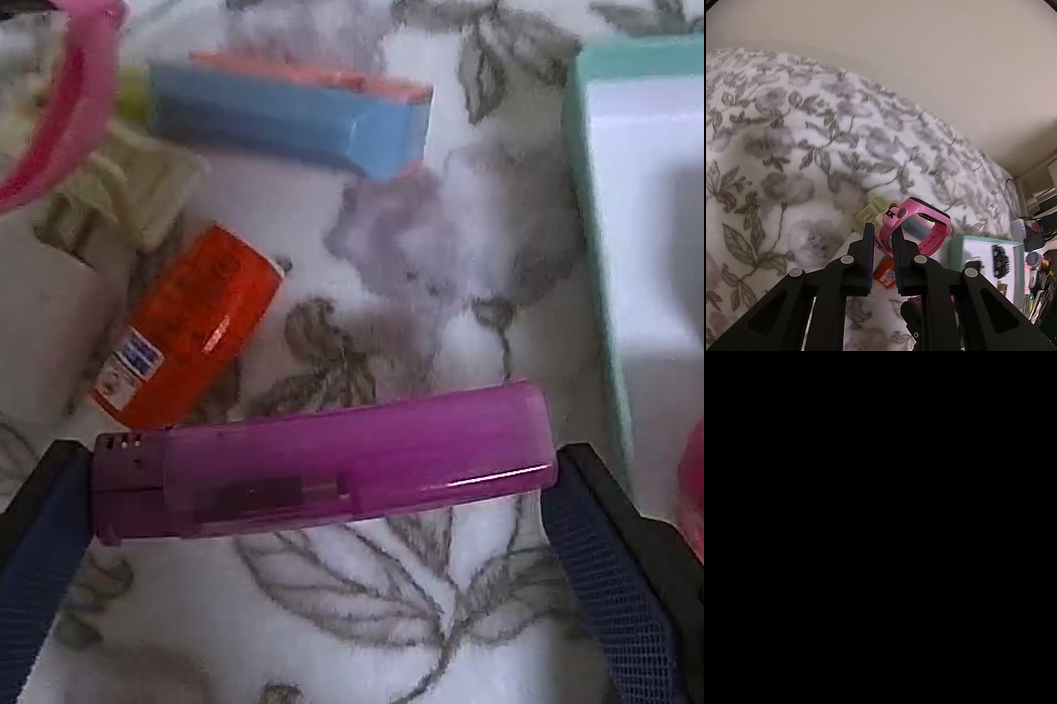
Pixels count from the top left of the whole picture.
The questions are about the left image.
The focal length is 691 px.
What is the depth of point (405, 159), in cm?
15.9
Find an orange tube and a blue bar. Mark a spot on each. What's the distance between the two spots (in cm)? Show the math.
Orange tube: at (191, 324), depth ≈ 15.6 cm
Blue bar: at (289, 118), depth ≈ 15.2 cm
Difference in the image plane ≈ 5.2 cm
Depth difference = 15.6 - 15.2 = 0.4 cm
Straight-line distance = √(difference in the image plane² + depth difference²) = √(5.2² + 0.4²) = 5.2 cm
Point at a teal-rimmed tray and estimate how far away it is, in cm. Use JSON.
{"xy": [591, 189], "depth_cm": 13.7}
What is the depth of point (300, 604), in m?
0.147
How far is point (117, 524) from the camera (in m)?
0.109
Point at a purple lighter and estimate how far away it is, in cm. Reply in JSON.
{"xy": [323, 458], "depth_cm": 11.0}
